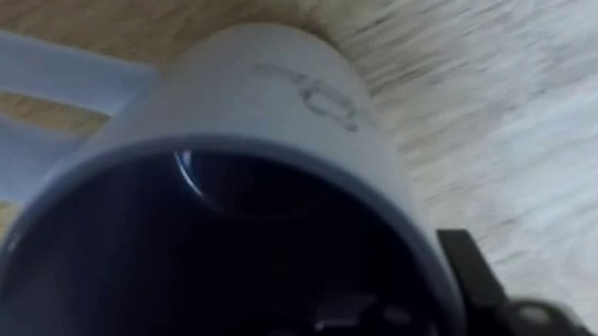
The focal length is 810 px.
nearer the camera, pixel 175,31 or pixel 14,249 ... pixel 14,249
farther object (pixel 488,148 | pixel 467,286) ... pixel 488,148
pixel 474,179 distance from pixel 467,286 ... 5 in
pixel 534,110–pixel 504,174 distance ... 1 in
